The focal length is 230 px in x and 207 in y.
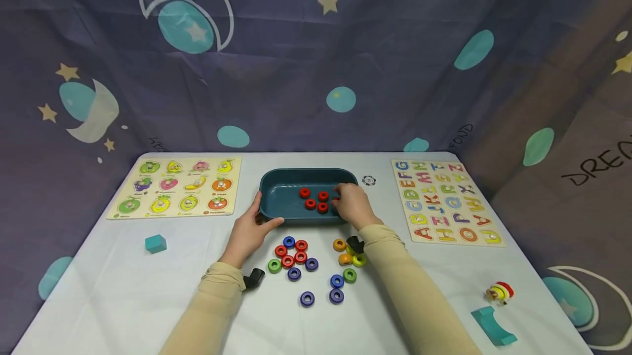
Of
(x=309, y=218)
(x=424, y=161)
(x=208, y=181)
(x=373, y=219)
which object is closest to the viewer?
(x=373, y=219)

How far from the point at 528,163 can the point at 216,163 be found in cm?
80.4

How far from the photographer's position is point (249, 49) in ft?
1.560

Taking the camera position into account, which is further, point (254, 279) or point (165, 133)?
point (165, 133)

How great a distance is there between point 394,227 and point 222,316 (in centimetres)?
41.5

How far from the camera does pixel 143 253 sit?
50.8 centimetres

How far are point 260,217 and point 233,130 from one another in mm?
288

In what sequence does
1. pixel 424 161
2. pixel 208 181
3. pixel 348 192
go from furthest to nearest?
pixel 424 161 > pixel 208 181 > pixel 348 192

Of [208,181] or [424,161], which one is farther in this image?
[424,161]

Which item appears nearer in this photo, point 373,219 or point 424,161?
point 373,219

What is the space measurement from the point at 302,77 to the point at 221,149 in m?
0.351

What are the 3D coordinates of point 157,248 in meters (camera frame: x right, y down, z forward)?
(-0.329, 0.171, 0.503)

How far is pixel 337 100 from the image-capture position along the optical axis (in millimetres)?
592

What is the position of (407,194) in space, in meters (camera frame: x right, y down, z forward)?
(0.271, 0.053, 0.633)

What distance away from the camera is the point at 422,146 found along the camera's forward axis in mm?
748

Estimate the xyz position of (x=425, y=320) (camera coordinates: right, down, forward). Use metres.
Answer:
(0.177, 0.240, 0.348)

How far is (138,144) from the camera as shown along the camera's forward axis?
2.231ft

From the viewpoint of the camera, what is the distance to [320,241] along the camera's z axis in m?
0.540

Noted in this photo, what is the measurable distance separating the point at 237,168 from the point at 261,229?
278mm

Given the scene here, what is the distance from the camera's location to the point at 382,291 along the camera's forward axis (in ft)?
1.525

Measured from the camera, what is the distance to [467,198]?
0.631 m

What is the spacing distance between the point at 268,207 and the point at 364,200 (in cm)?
24.4

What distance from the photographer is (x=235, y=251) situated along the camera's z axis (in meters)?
0.425
